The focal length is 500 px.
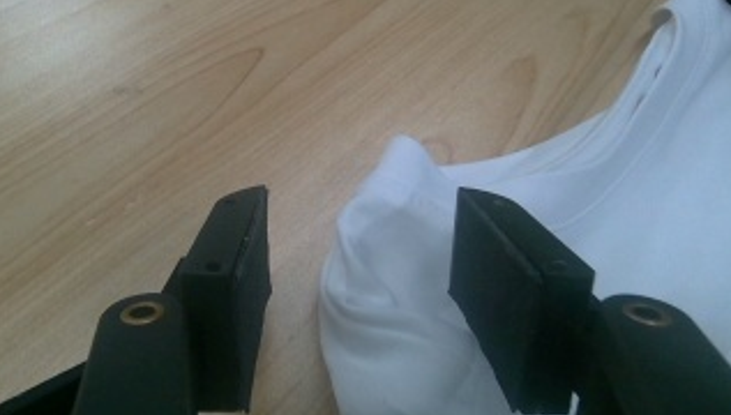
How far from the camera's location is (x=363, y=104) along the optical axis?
0.511 feet

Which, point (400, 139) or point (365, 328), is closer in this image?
point (365, 328)

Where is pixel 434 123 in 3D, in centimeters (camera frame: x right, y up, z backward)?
(2.1, 2.6, -15.7)

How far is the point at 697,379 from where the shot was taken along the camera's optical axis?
2.32 inches

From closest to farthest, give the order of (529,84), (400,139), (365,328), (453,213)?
(365,328) < (453,213) < (400,139) < (529,84)

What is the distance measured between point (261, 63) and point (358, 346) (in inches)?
3.92

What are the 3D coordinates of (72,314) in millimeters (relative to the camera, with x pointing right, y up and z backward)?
(-70, -26, -113)

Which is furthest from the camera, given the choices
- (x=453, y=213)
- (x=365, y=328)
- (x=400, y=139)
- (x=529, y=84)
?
(x=529, y=84)

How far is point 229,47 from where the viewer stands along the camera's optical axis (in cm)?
15.8

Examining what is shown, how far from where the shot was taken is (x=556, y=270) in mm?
74

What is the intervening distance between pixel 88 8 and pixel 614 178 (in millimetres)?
172

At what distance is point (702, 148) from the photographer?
6.54 inches

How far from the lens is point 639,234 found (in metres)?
0.14

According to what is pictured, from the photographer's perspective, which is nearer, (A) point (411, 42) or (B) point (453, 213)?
(B) point (453, 213)

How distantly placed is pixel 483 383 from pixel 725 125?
134mm

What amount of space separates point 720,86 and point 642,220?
7.2 cm

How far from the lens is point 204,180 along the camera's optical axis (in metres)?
0.14

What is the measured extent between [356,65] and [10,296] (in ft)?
0.39

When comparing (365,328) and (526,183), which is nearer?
(365,328)

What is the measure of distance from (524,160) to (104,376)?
126 mm

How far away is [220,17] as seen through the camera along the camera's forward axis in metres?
0.16

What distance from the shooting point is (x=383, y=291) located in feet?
0.34

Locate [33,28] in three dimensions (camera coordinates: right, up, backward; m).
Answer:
(-0.106, 0.057, -0.149)
